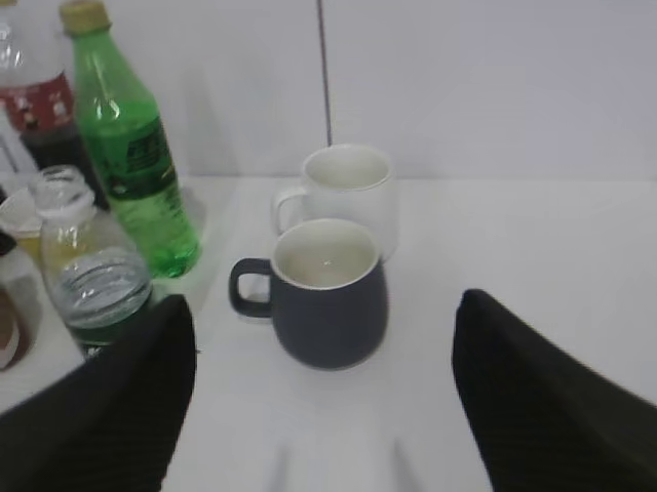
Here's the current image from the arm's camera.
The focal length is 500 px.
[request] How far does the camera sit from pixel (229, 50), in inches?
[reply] Looks like 20.0 in.
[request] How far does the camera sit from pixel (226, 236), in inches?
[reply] Looks like 19.9 in.
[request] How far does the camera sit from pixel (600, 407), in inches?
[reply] Looks like 2.8 in.
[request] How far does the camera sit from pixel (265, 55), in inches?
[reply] Looks like 20.0 in.
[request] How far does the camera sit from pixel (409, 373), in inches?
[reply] Looks like 14.2 in.
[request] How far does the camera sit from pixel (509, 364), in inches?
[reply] Looks like 3.5 in.
